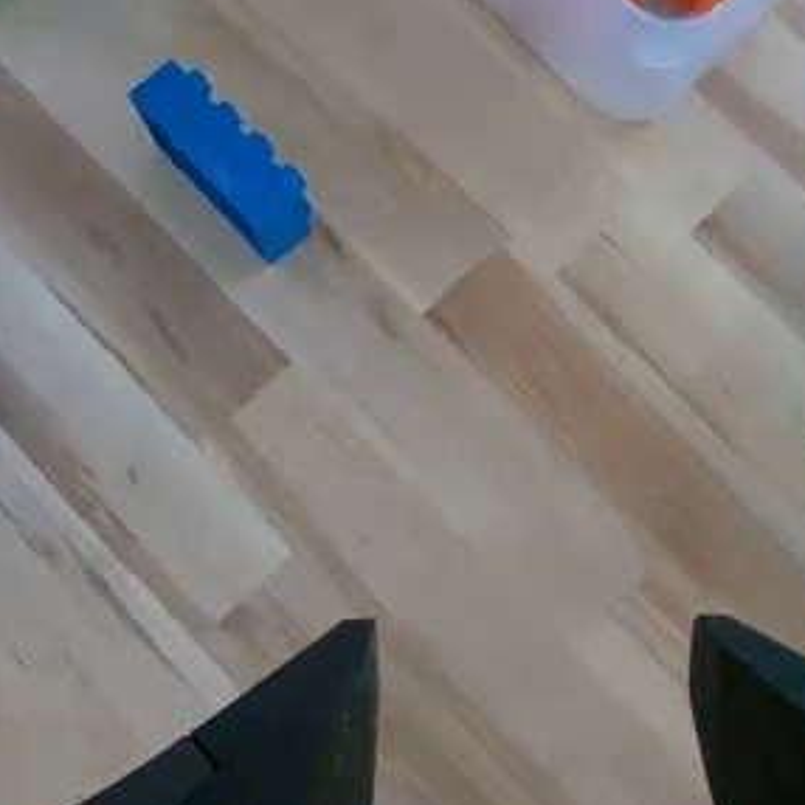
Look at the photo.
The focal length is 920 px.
Operator: Measure the width of the blue block from the image.
Robot: 2.4cm
Operator: So how long's the blue block?
Robot: 7.1cm
